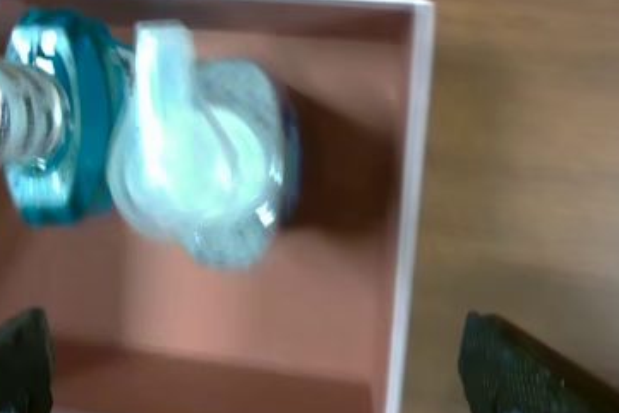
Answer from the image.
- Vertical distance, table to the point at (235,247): 10.0cm
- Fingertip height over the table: 21.8cm
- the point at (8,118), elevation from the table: 17.2cm
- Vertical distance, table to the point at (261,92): 10.6cm
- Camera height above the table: 31.2cm
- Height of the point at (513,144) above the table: 0.0cm
